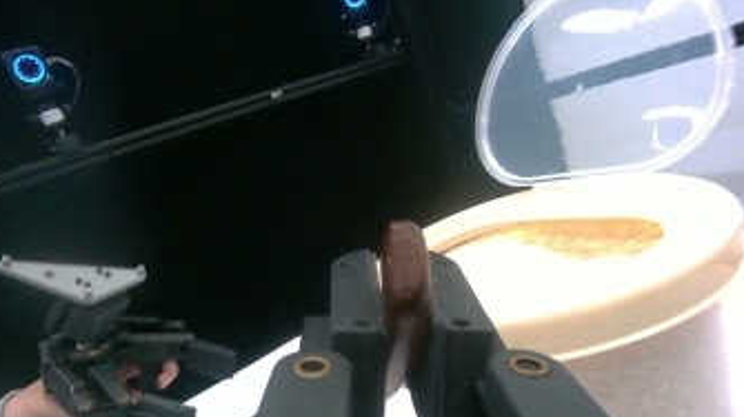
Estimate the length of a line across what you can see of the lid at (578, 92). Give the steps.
True size ≈ 16.1 cm
Endpoints: (480, 92), (727, 92)
Apparent size = 727 - 480 = 247 px
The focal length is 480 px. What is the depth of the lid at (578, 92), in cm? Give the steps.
Distance = focal length · true size / apparent size = 480 · 16.1 / 247 = 31.3 cm
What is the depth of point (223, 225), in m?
1.240
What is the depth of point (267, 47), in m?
1.270
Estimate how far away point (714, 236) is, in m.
0.202
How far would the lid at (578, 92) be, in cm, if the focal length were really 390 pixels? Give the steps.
Distance = focal length · true size / apparent size = 390 · 16.1 / 247 = 25.4 cm
